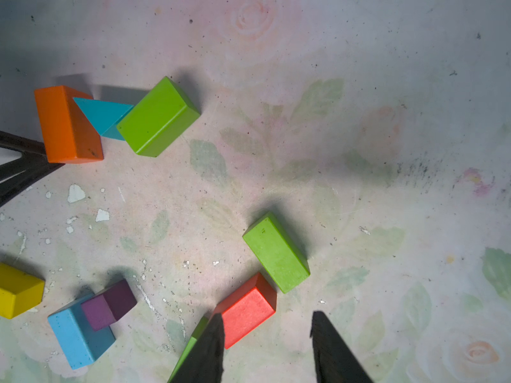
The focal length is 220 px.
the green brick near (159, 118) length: 6.3 centimetres.
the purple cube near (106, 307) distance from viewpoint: 20.6 centimetres.
